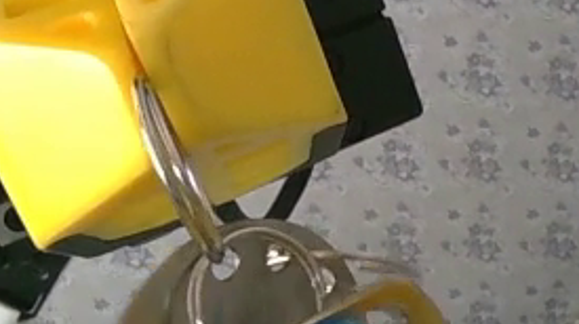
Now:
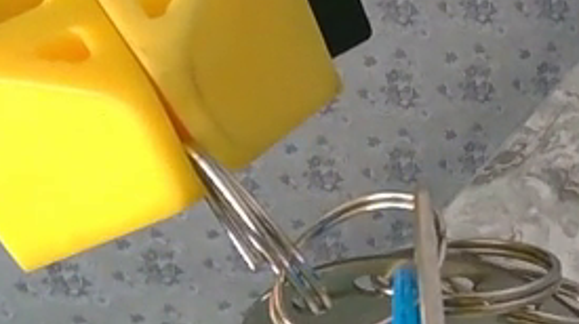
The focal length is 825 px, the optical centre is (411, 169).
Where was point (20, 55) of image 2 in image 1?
moved
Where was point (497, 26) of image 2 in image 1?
out of view
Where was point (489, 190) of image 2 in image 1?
out of view
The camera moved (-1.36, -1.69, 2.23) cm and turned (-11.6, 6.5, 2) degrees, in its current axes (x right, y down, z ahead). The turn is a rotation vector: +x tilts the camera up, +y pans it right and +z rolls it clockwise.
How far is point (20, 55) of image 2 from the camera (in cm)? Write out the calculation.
Same point in image 1: it moved, so can't triangulate
Depth by eye ≈ 8.7 cm
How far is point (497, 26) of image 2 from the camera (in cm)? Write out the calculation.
Same point in image 1: out of view, so can't triangulate
Depth by eye ≈ 84.8 cm
